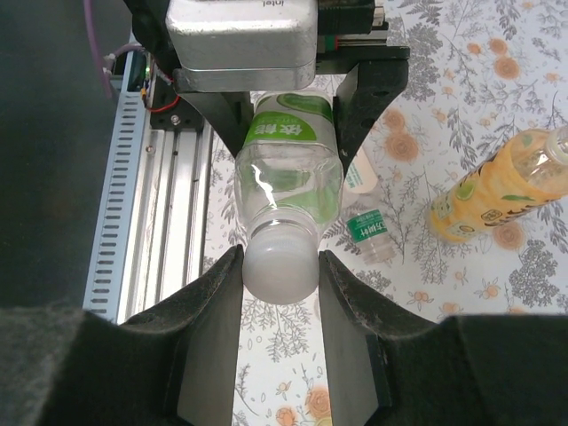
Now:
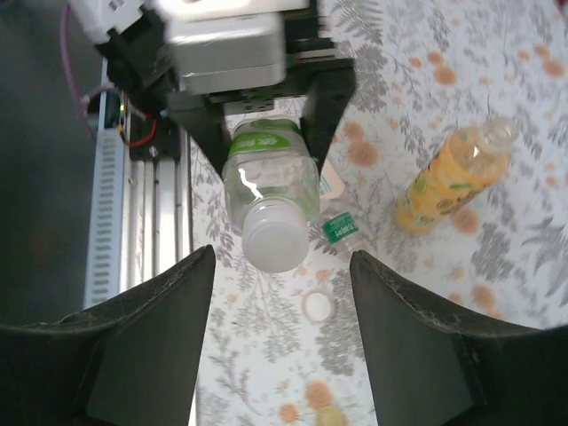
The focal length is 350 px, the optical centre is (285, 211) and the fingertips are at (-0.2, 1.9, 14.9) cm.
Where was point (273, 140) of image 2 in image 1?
[298, 129]
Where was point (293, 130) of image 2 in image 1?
[323, 115]
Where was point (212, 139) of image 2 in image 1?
[228, 122]
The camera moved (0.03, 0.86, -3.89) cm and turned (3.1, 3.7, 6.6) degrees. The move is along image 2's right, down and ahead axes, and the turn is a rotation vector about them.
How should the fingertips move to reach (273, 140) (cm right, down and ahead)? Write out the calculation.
Match in image 1: (298, 129)
Lens distortion: small
Corrected for the turn = (298, 129) rotated by (-3.1, -3.7, -6.6) degrees = (267, 149)
Shift in y = 149 - 140 = 9 px, too small to triangulate
Depth: about 22.2 cm
Right of the camera = (x - centre x) * depth / focal length = (273 - 285) * 22.2 / 350 = -0.8 cm
Down from the camera = (y - centre y) * depth / focal length = (140 - 211) * 22.2 / 350 = -4.5 cm
From the fingertips = (right, down, depth) - fingertips = (-0.8, -4.5, 22.2) - (-0.2, 1.9, 14.9) = (-0.6, -6.4, 7.3) cm
Between the fingers? no
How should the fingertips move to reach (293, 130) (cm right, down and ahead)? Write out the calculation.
Match in image 1: (323, 115)
Lens distortion: small
Corrected for the turn = (323, 115) rotated by (-3.1, -3.7, -6.6) degrees = (290, 133)
Shift in x = 290 - 293 = -3 px, too small to triangulate
Depth: about 24.2 cm
Right of the camera = (x - centre x) * depth / focal length = (293 - 285) * 24.2 / 350 = 0.6 cm
Down from the camera = (y - centre y) * depth / focal length = (130 - 211) * 24.2 / 350 = -5.6 cm
From the fingertips = (right, down, depth) - fingertips = (0.6, -5.6, 24.2) - (-0.2, 1.9, 14.9) = (0.8, -7.5, 9.3) cm
Between the fingers? no
